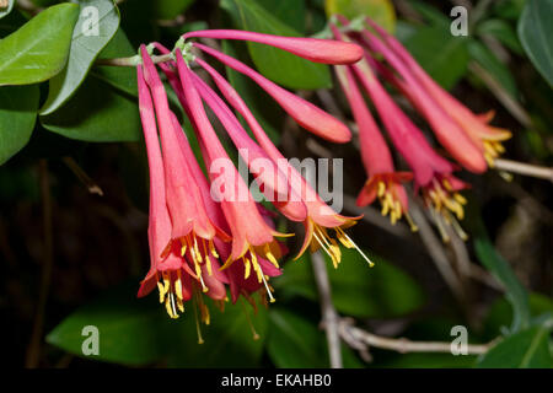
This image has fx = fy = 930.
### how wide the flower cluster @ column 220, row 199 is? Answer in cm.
5.7 cm

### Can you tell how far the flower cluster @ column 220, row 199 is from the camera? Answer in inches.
7.0 in

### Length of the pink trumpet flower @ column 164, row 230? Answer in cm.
4.7 cm

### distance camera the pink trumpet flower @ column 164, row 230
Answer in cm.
17.5 cm

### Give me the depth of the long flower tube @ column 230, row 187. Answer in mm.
176 mm

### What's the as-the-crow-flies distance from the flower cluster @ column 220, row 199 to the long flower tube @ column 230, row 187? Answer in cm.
0.4 cm

